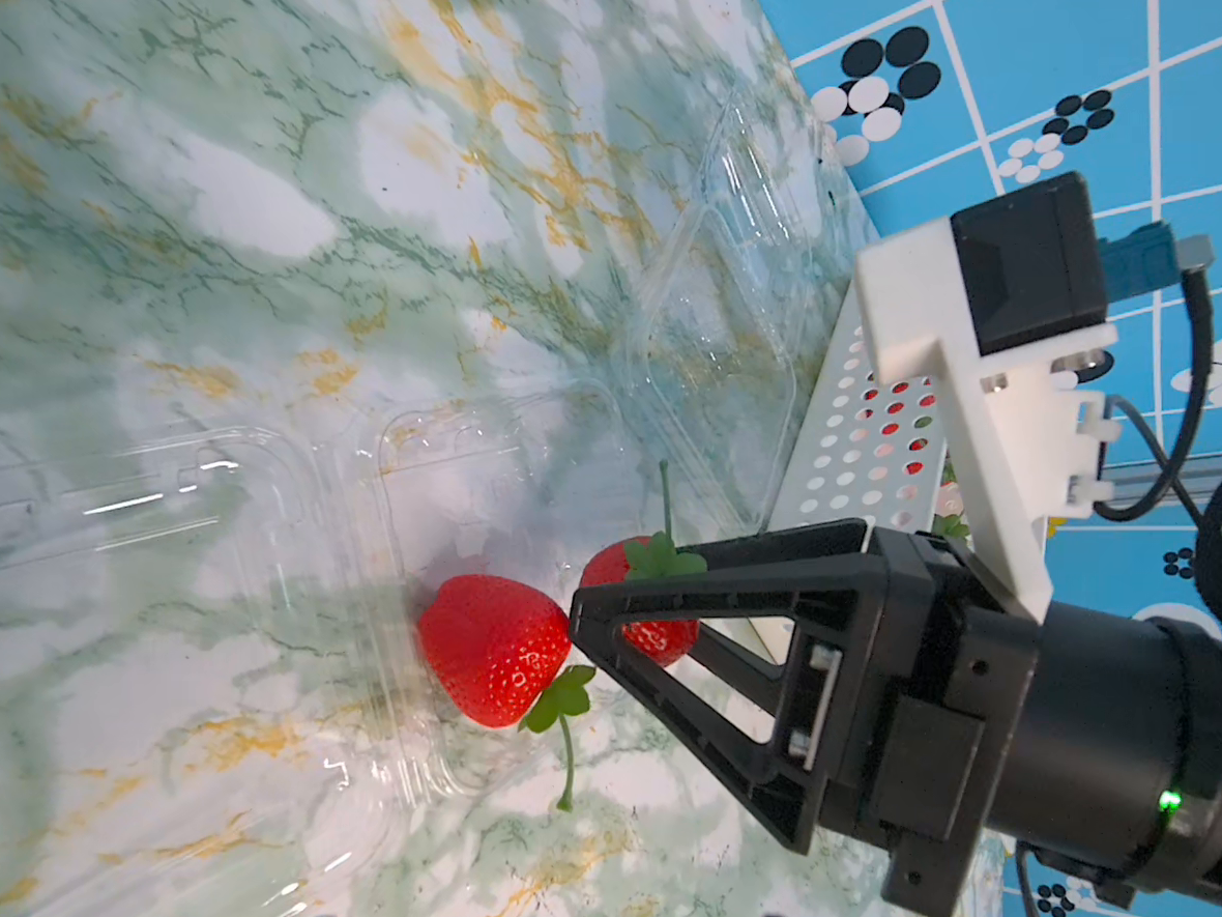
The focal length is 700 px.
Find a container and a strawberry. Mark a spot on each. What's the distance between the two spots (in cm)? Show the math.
Container: at (22, 691), depth ≈ 14.1 cm
Strawberry: at (492, 627), depth ≈ 19.6 cm
Offset across the image ≈ 9.2 cm
Depth offset = 19.6 - 14.1 = 5.5 cm
Distance = sqrt(offset across the image^2 + depth offset^2) = sqrt(9.2^2 + 5.5^2) = 10.7 cm
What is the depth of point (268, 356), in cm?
18.0
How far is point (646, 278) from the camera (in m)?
0.301
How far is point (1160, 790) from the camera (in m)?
0.147
